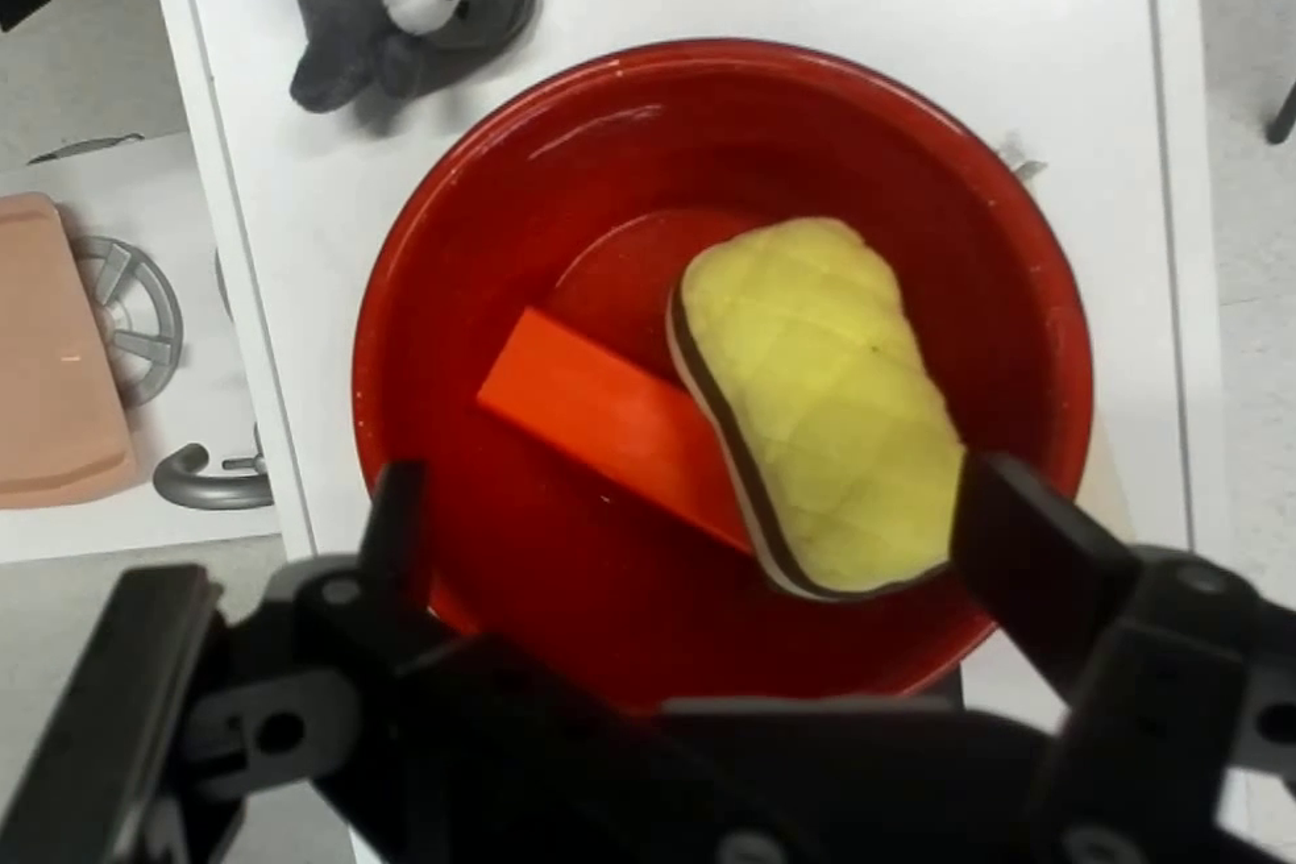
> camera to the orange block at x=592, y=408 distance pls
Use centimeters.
Somewhere near 25.0 centimeters.
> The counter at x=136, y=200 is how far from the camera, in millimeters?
Estimated at 700 millimeters.
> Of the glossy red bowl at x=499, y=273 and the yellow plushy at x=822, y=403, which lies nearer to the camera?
The yellow plushy is closer.
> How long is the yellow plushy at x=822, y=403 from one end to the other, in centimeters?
About 8.5 centimeters.
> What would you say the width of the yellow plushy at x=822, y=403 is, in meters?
roughly 0.047 meters
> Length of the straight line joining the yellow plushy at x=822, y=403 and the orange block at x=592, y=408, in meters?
About 0.063 meters apart.
